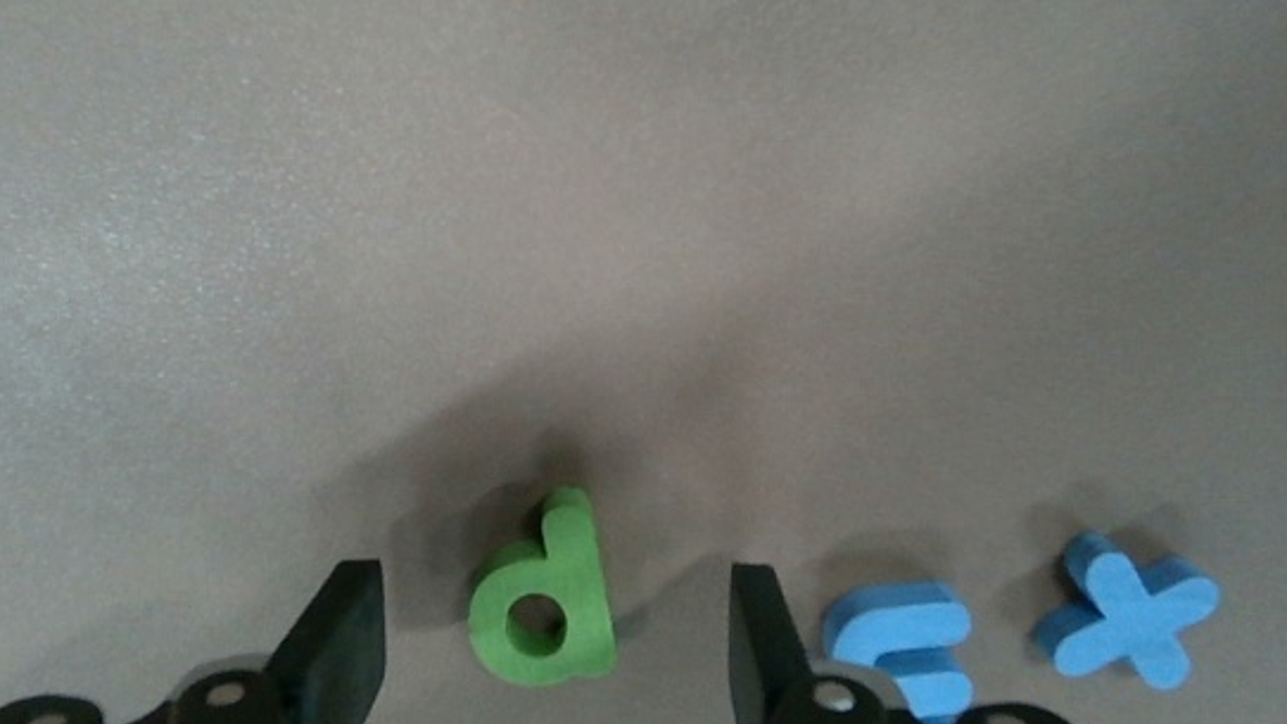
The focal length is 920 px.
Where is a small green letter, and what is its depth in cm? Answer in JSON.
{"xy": [559, 568], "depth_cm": 15.4}
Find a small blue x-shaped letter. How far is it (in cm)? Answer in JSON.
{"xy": [1133, 615], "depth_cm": 15.9}
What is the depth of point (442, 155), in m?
0.15
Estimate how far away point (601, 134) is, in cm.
14.7
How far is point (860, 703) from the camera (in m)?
0.11
